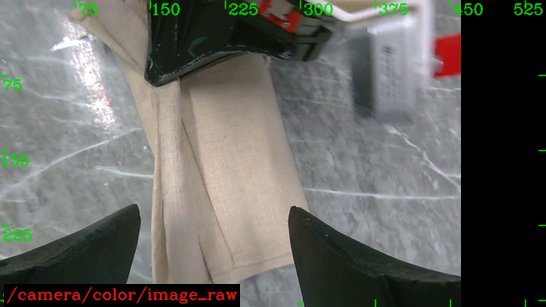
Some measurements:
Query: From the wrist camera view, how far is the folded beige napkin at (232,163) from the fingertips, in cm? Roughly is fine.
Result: 10
